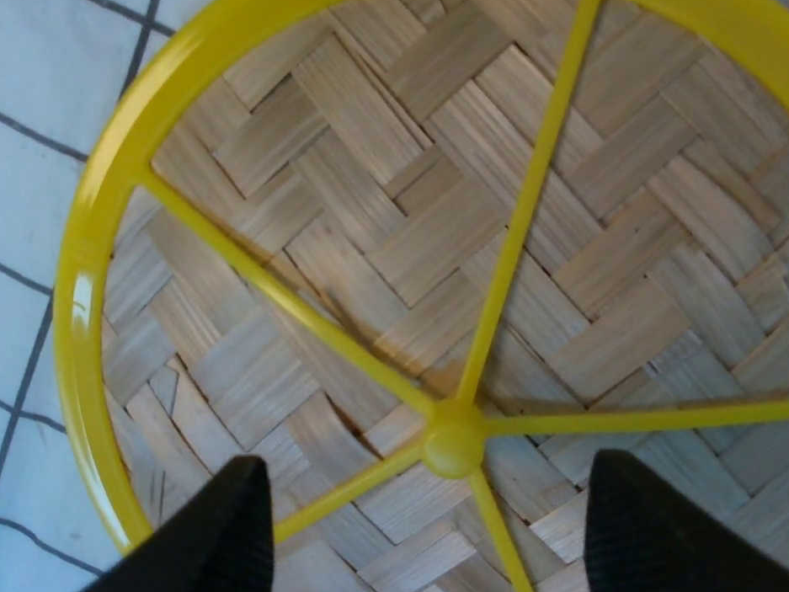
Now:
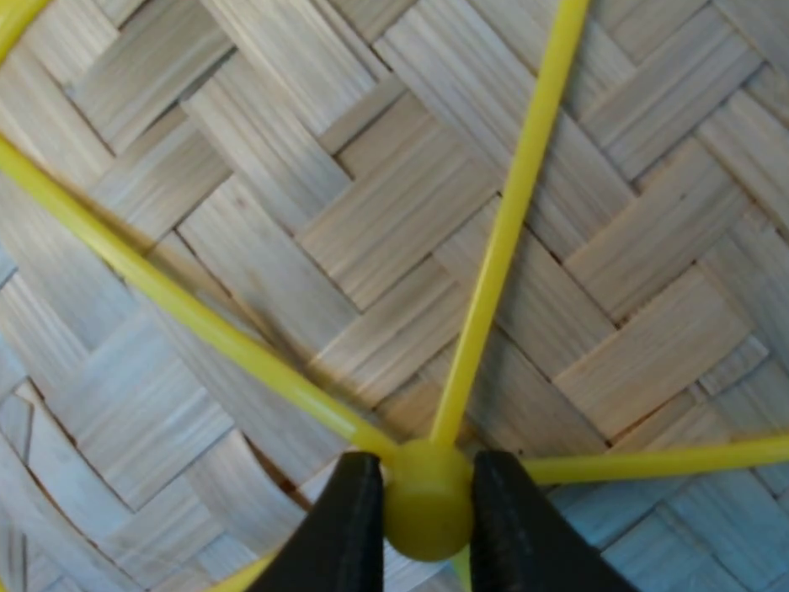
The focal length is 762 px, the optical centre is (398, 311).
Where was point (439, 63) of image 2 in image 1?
moved
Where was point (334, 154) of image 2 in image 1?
moved
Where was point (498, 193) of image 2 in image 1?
moved
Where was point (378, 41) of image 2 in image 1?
moved
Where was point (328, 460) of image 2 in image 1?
moved
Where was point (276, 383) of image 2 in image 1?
moved
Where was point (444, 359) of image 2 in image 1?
moved
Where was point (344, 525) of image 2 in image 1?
on the gripper
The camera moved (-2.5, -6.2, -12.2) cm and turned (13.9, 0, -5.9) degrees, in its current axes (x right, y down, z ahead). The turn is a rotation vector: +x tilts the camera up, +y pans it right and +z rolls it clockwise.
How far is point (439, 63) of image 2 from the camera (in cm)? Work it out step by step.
Match in image 1: it moved, so can't triangulate
Estimated depth ≈ 11.1 cm
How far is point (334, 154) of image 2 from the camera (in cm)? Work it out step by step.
Match in image 1: it moved, so can't triangulate
Estimated depth ≈ 11.6 cm
